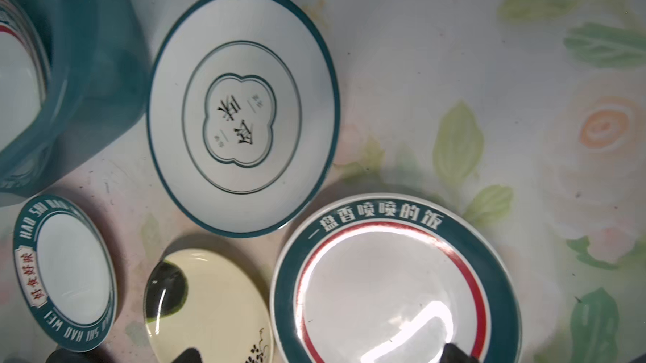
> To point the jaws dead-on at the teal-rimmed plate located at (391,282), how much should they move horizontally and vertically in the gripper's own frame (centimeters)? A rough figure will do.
Right: 6 centimeters and down: 5 centimeters.
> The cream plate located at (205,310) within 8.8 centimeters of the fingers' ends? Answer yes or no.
No.
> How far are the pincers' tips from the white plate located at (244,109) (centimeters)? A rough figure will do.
Around 20 centimeters.
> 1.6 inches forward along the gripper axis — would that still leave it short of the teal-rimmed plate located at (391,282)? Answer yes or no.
Yes.
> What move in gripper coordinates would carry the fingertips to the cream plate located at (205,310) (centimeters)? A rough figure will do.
Left: 11 centimeters, down: 11 centimeters and forward: 13 centimeters.
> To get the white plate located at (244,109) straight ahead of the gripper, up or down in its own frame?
Up.
